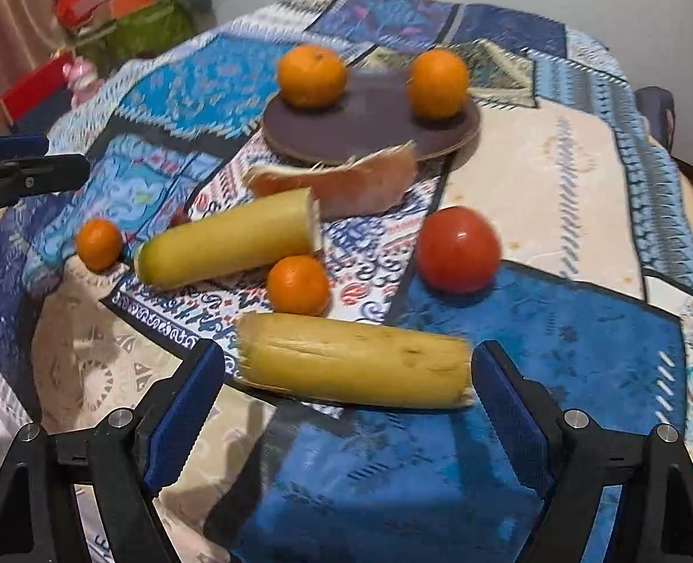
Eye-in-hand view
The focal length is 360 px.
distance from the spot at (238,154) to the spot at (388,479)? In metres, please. Best guess: 0.256 m.
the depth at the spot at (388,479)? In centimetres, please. I'd estimate 13.7 cm.
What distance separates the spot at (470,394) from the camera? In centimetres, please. About 15.0 cm.
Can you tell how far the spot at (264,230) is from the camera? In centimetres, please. About 17.6 cm from the camera.
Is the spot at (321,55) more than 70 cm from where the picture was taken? Nope.
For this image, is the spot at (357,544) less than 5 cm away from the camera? Nope.
